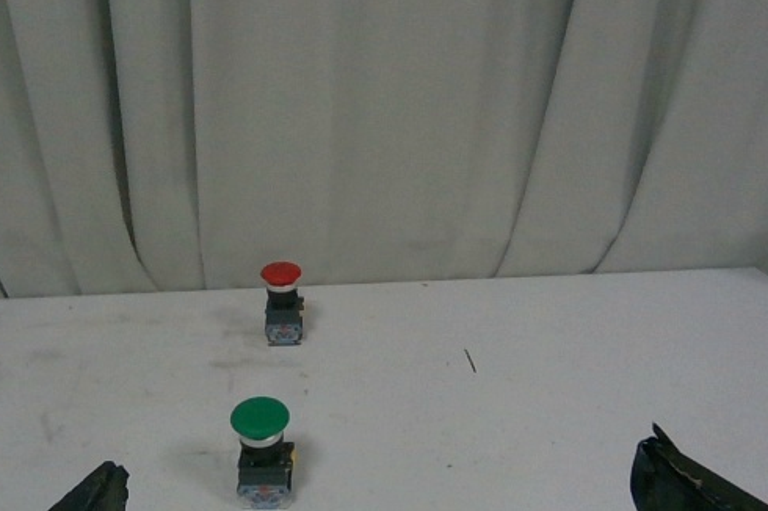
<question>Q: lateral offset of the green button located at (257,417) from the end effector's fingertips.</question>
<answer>left 39 millimetres</answer>
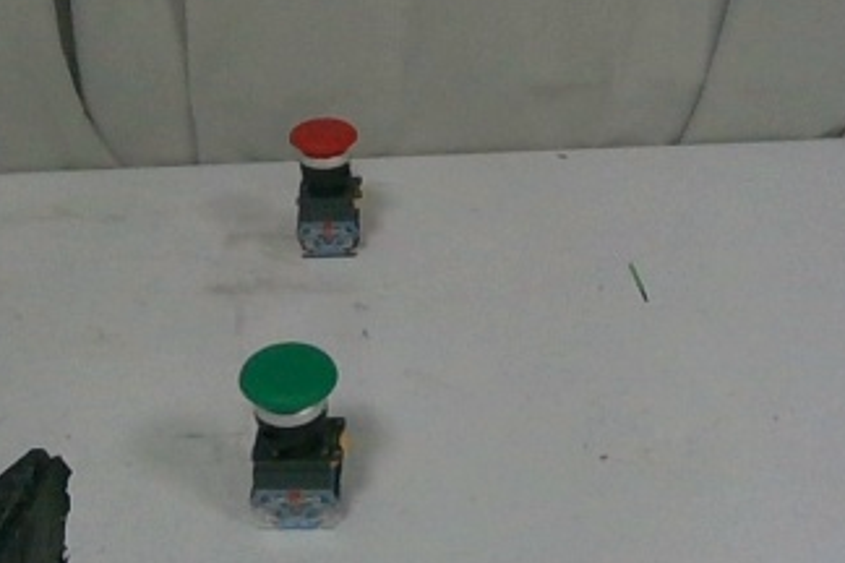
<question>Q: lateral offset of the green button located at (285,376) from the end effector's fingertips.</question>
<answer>left 39 millimetres</answer>
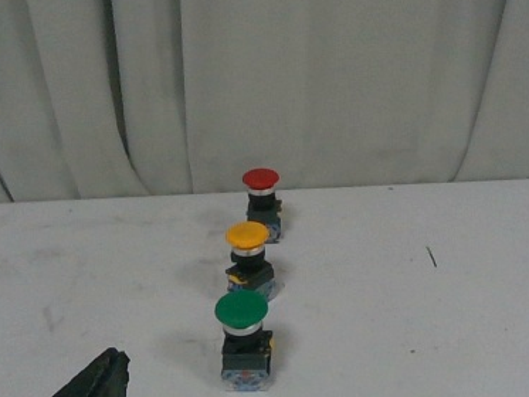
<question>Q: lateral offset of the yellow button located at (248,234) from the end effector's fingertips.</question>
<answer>left 44 millimetres</answer>
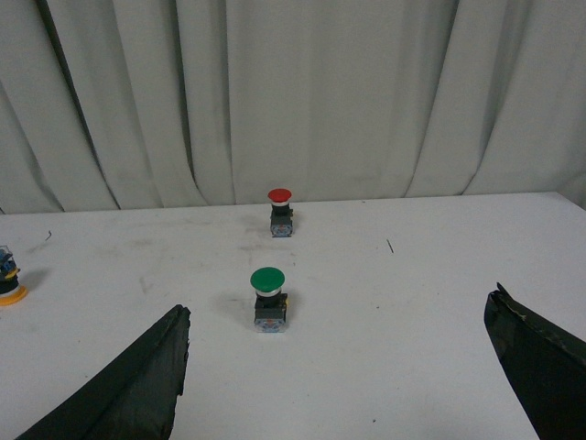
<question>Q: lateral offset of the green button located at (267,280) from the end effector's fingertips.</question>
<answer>left 37 millimetres</answer>
